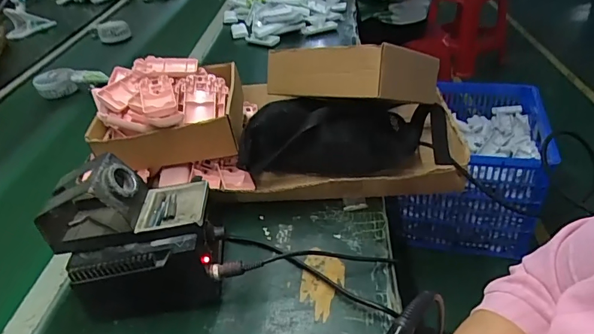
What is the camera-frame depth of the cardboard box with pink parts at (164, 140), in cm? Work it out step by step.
Edges: (85, 140), (243, 105)
Physical size parallel to the image plane: about 25.7 cm
Size in the image = sqrt((243 - 85)^2 + (140 - 105)^2) = 162 px
Focal length: about 430 px
Distance from the camera = focal length * physical size / size in the image = 430 * 25.7 / 162 = 68.2 cm
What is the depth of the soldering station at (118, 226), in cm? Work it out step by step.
Edges: (38, 229), (223, 229)
Physical size parallel to the image plane: about 20.3 cm
Size in the image = 223 - 38 = 185 px
Distance from the camera = focal length * physical size / size in the image = 430 * 20.3 / 185 = 47.2 cm
